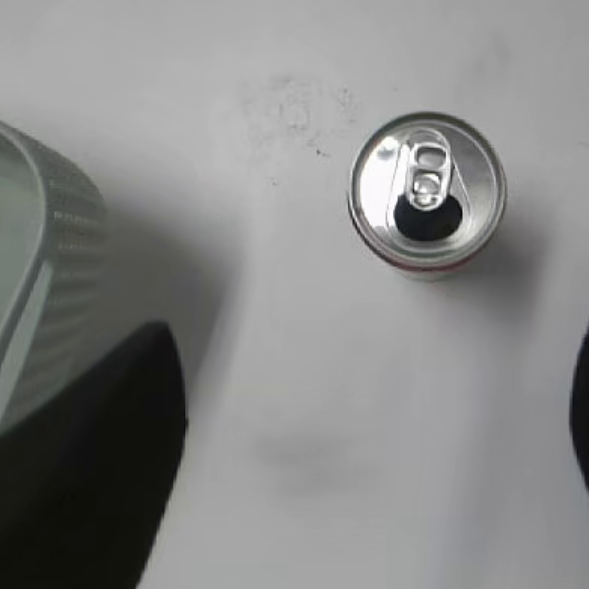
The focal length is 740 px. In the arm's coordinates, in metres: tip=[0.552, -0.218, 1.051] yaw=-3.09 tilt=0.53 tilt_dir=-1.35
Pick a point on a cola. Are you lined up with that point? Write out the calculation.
Cola: pixel (425, 193)
Going straight down, the gripper lands at: (422, 319)
Offset right in the picture ~ 0.004 m
Offset up in the picture ~ 0.047 m
Picture right, in the arm's axes = (cos(yaw), sin(yaw)) = (cos(-3.09), sin(-3.09)) = (-0.999, -0.052)
Picture up, in the arm's axes = (-sin(yaw), cos(yaw)) = (0.052, -0.999)
Move = offset right * picture right + offset up * picture up = 0.004 * (-0.999, -0.052) + 0.047 * (0.052, -0.999) = (-0.002, -0.047) m
Goal = tip + move = (0.552, -0.218) + (-0.002, -0.047) = (0.550, -0.265) m
Length of the move = sqrt((-0.002)**2 + (-0.047)**2) = 0.047 m
Lined up (within 0.02 m)? 0.047 >= 0.02, so no
